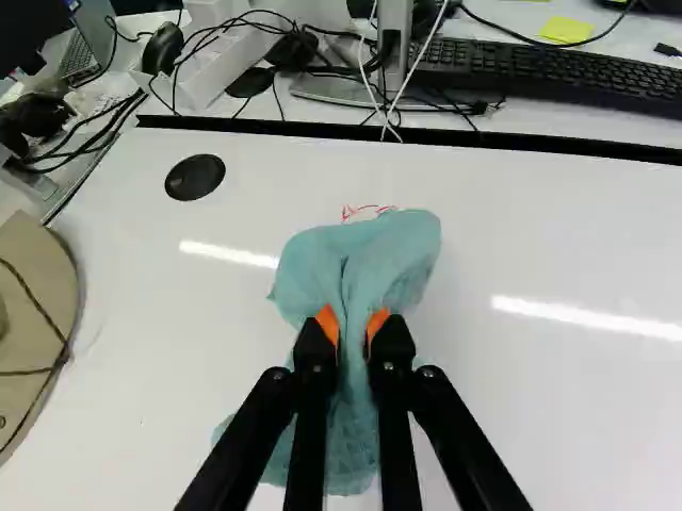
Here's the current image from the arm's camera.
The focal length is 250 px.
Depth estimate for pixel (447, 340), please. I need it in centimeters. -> 24.7 centimetres
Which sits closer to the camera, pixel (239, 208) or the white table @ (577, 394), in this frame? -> The white table @ (577, 394)
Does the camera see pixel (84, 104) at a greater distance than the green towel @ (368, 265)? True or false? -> True
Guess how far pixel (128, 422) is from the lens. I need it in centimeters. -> 23.8 centimetres
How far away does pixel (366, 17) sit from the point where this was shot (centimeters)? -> 51.0 centimetres
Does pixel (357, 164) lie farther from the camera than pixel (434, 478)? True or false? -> True
